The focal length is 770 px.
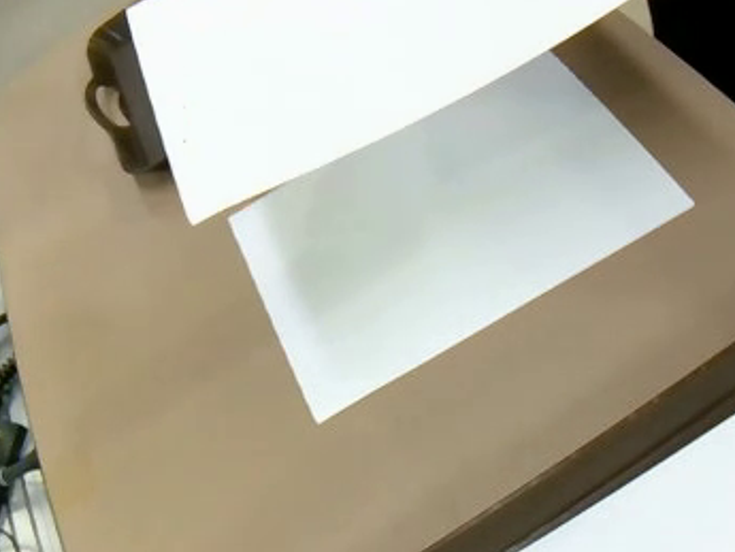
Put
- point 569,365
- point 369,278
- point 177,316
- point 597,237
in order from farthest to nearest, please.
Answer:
point 177,316 → point 369,278 → point 597,237 → point 569,365

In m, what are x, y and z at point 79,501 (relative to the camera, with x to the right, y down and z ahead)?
(-0.222, 0.164, 0.538)

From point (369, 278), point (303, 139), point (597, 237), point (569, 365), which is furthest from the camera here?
point (369, 278)

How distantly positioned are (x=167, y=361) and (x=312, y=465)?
157mm

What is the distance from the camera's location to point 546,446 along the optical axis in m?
0.442

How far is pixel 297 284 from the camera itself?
56.7cm

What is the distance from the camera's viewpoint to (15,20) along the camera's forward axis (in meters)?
3.085

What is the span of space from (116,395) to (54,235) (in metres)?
0.212

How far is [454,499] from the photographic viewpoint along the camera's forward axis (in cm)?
44.4

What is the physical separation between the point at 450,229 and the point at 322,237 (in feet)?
0.325

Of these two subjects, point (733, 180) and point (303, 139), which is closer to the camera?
point (303, 139)

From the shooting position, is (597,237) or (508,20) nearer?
(508,20)

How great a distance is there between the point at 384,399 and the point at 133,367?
0.705 feet

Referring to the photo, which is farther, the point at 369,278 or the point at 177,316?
the point at 177,316

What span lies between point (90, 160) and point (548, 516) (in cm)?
56.7

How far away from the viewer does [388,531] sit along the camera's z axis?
44.8 centimetres

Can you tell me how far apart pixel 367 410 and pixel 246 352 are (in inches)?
4.33

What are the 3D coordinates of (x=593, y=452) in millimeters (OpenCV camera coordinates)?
(124, 97, 404)

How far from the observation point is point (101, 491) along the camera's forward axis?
537 mm

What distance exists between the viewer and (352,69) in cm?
44.6

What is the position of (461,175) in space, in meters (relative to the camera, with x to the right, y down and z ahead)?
(0.069, -0.075, 0.569)

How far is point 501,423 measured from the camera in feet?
1.505

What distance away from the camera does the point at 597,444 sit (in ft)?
1.322
